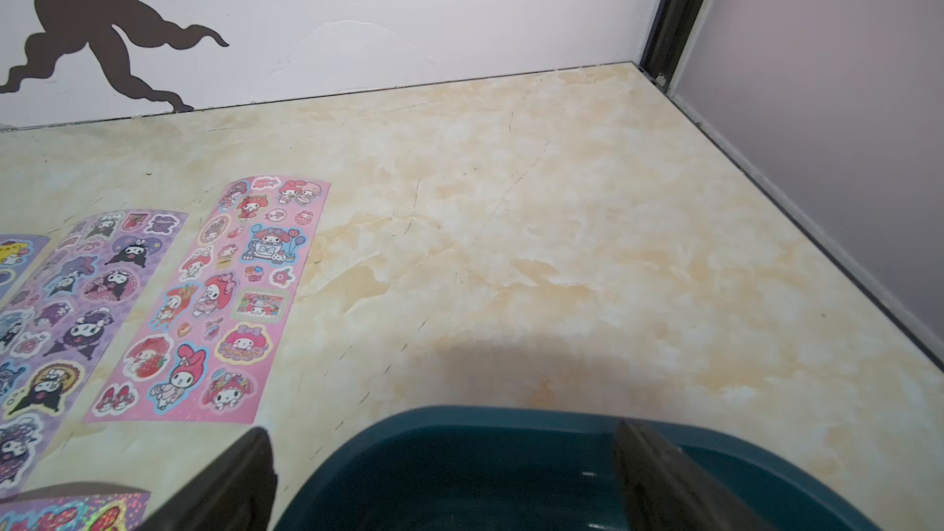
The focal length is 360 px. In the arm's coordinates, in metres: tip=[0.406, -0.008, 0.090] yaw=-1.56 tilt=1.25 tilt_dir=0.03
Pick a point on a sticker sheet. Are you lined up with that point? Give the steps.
Sticker sheet: pixel (194, 367)
Where the gripper would land if it went straight down: (457, 501)
Gap right in the image ≈ -0.140 m
Gap up in the image ≈ 0.058 m
Image right, in the arm's axes = (cos(yaw), sin(yaw)) = (cos(-1.56), sin(-1.56)) = (0.011, -1.000)
Image up, in the arm's axes = (-sin(yaw), cos(yaw)) = (1.000, 0.011)
Move = gap right * image right + gap up * image up = -0.140 * (0.011, -1.000) + 0.058 * (1.000, 0.011) = (0.056, 0.141) m
New position = tip + move = (0.406, -0.008) + (0.056, 0.141) = (0.462, 0.133) m
Length of the move = sqrt(0.056^2 + 0.141^2) = 0.152 m
Lined up (within 0.02 m)? 0.152 >= 0.02, so no
